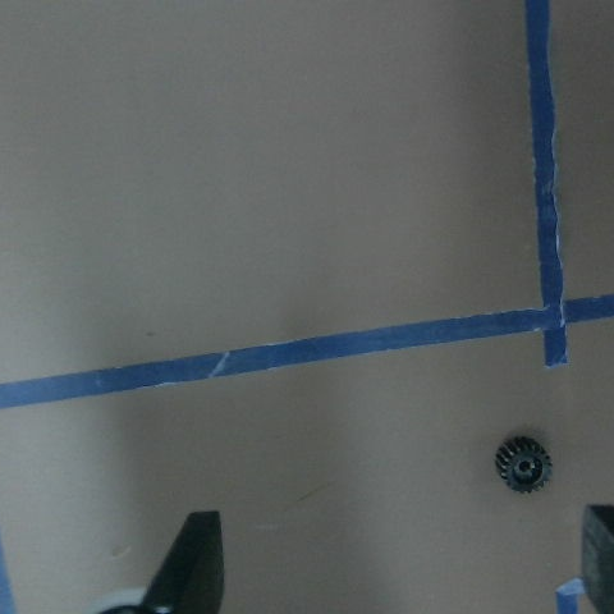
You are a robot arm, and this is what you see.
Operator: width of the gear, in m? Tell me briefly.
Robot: Maybe 0.024 m.
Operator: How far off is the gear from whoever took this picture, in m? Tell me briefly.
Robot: 0.254 m, roughly.
